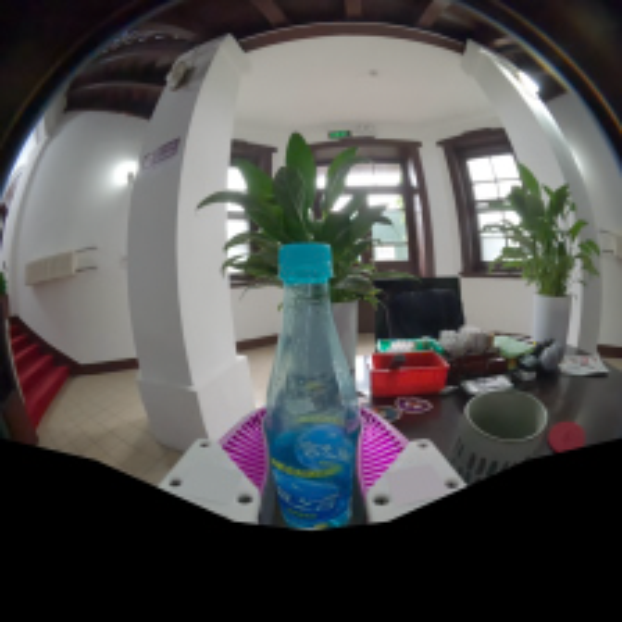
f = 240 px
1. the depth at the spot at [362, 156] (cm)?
about 430.5 centimeters
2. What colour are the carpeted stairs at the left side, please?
Red
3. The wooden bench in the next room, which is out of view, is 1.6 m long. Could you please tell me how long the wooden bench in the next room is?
The wooden bench in the next room is 1.6 m long.
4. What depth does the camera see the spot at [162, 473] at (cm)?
about 110.2 centimeters
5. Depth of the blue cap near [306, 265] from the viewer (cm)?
about 10.0 centimeters
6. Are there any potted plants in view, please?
Yes, there are.
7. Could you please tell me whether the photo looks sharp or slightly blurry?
Slightly blurry
